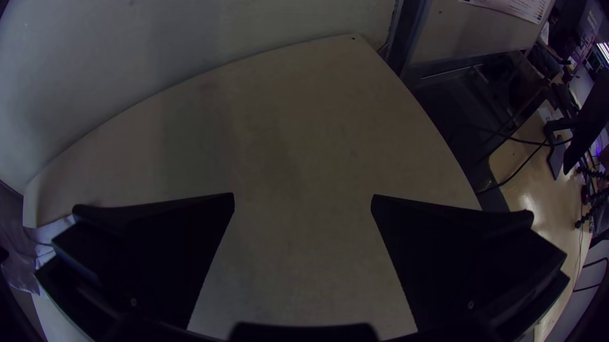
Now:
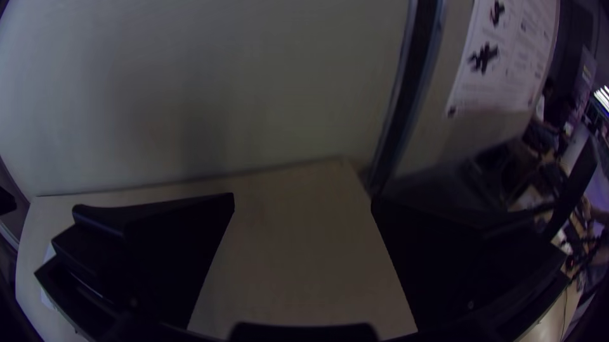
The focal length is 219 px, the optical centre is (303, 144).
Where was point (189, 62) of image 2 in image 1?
out of view
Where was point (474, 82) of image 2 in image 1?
out of view
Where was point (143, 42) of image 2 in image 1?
out of view
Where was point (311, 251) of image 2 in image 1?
[334, 139]
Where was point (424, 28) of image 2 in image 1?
out of view
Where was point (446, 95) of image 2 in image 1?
out of view
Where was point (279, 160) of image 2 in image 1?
[275, 39]
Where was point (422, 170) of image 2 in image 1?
[437, 61]
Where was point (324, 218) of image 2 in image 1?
[343, 96]
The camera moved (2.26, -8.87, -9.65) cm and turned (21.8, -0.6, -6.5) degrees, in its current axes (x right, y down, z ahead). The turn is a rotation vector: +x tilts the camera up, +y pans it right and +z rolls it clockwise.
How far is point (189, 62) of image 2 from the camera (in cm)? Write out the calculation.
Same point in image 1: out of view, so can't triangulate
Depth by eye: about 32.8 cm
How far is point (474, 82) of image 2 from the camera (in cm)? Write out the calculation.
Same point in image 1: out of view, so can't triangulate
Depth by eye: about 51.1 cm
